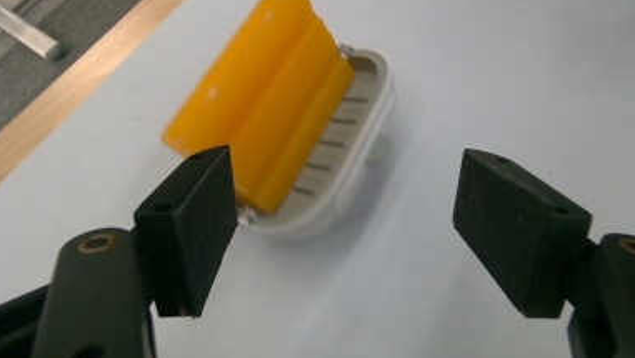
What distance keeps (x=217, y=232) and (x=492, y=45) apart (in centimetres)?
27.0

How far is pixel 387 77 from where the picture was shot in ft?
0.72

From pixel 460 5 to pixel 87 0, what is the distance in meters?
1.51

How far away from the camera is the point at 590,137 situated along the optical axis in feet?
0.79

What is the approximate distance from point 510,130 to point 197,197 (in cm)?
23.4

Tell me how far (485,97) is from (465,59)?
0.120 ft

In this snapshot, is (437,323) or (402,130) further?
(402,130)

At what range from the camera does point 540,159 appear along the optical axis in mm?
239

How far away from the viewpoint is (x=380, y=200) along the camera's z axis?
0.24 meters

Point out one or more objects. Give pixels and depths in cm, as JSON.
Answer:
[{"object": "dish", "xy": [344, 170], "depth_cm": 20.2}, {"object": "ridged orange block", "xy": [265, 107], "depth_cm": 18.8}]

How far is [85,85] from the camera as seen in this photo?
33.2 centimetres

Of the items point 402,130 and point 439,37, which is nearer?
point 402,130

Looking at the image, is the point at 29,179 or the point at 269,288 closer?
the point at 269,288

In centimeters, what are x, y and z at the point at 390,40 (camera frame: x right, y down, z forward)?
(5.9, -11.1, 28.9)

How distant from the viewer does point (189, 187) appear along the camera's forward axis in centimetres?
8.4

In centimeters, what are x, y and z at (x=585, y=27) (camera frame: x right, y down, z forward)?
(20.8, -11.7, 27.6)

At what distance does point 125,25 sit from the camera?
36.2 centimetres

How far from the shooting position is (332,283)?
22.2cm
